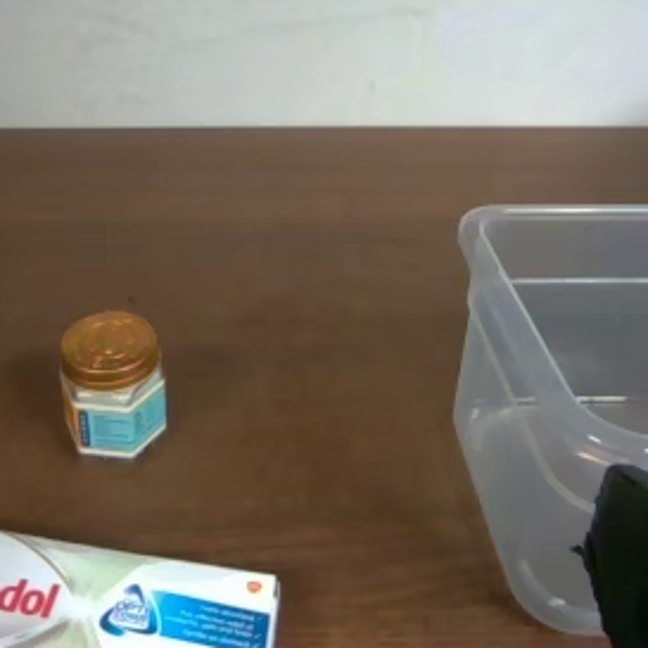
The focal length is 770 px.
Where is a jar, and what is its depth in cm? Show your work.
Position in the image: (110, 345)
Edges: (113, 312), (113, 456)
Apparent size = 456 - 312 = 144 px
Actual size ≈ 6.0 cm
Depth = focal length × actual size / apparent size = 770 × 6.0 / 144 = 32.1 cm
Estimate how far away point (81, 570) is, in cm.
24.6
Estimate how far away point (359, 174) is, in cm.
55.8
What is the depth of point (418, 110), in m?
0.630
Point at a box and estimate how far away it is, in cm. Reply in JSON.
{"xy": [3, 596], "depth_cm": 23.8}
